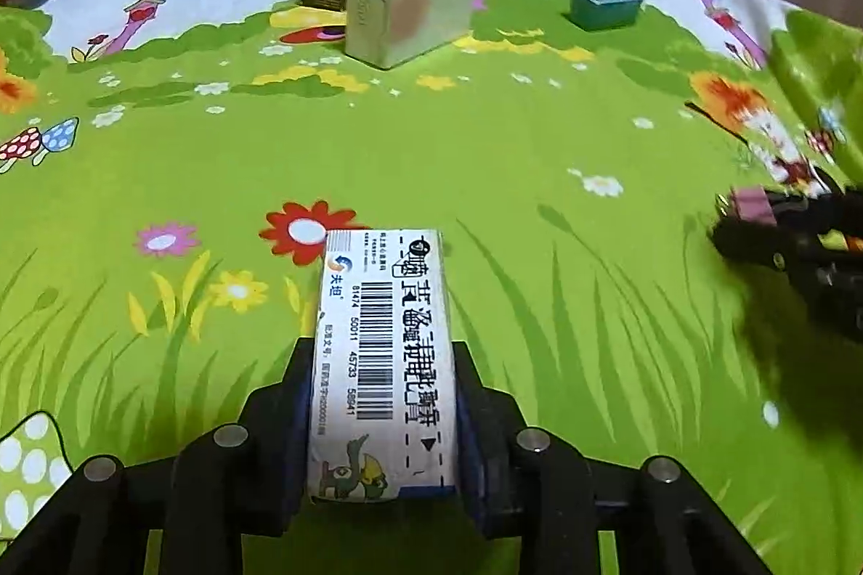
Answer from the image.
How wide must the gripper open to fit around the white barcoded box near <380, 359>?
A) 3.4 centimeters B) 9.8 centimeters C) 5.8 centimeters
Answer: A) 3.4 centimeters
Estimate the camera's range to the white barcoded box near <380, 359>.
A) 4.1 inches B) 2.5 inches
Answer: A) 4.1 inches
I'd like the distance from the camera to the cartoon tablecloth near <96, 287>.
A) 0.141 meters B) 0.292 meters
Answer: A) 0.141 meters
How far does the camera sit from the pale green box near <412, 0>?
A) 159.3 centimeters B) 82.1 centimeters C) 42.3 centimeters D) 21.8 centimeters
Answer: D) 21.8 centimeters
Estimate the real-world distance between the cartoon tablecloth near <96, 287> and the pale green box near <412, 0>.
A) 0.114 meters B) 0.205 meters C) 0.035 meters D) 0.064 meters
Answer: B) 0.205 meters
